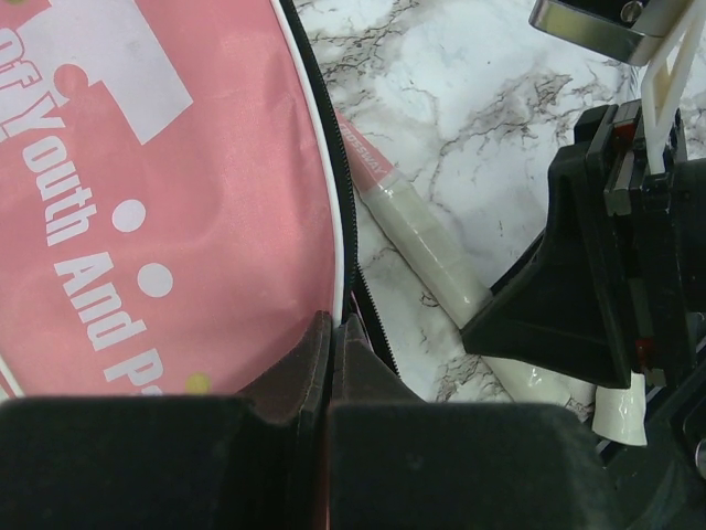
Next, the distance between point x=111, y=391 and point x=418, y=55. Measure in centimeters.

23.7 centimeters or so.

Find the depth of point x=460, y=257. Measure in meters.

0.230 meters from the camera.

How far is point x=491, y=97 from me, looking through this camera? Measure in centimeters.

Close to 27.7 centimeters.

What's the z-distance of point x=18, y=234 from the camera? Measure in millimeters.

Close to 139 millimeters.

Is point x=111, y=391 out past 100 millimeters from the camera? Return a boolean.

true

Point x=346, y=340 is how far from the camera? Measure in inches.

Maybe 4.6 inches.

